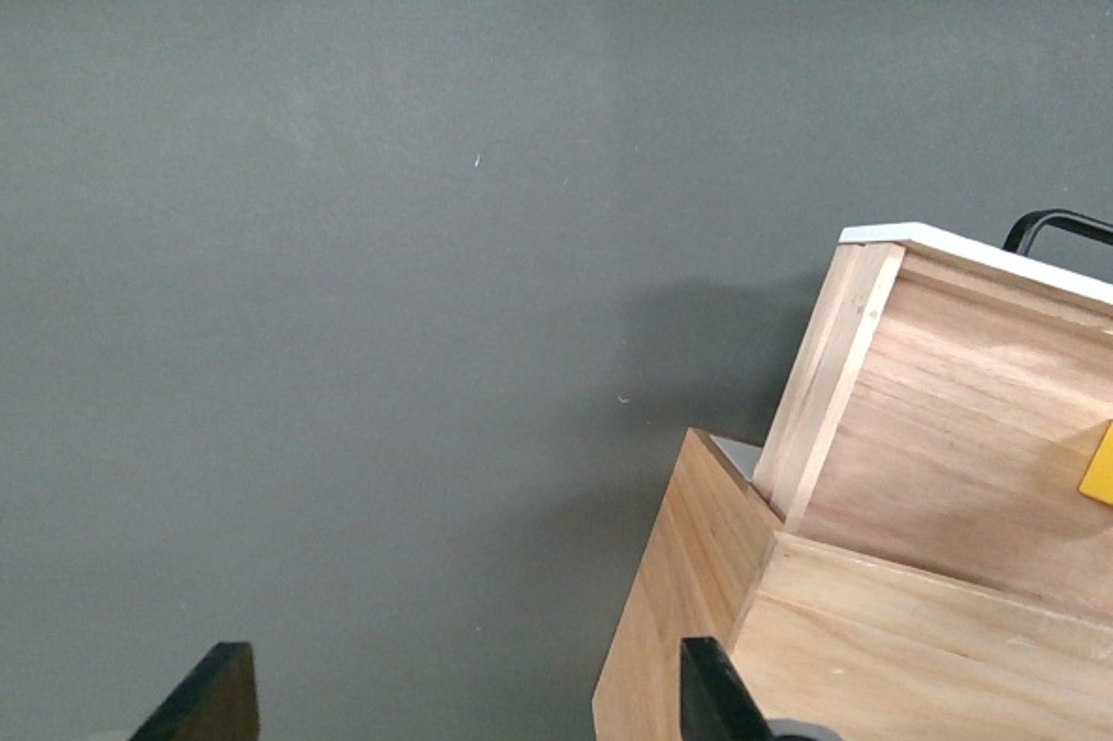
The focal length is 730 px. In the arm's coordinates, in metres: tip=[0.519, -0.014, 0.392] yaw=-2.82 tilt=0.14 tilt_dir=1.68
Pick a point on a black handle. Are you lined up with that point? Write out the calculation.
Black handle: at (1068, 220)
Going straight down, the gripper lands at: (518, 375)
Error right in the picture ≈ 0.298 m
Error up in the picture ≈ 0.104 m
Picture right, in the arm's axes = (cos(yaw), sin(yaw)) = (cos(-2.82), sin(-2.82)) = (-0.949, -0.316)
Picture up, in the arm's axes = (-sin(yaw), cos(yaw)) = (0.316, -0.949)
Move = error right · picture right + error up · picture up = 0.298 · (-0.949, -0.316) + 0.104 · (0.316, -0.949) = (-0.250, -0.193) m
Target = tip + move = (0.519, -0.014) + (-0.250, -0.193) = (0.269, -0.207) m
Length of the move = √((-0.250)² + (-0.193)²) = 0.316 m
Lined up (within 0.02 m)? 0.316 ≥ 0.02, so no
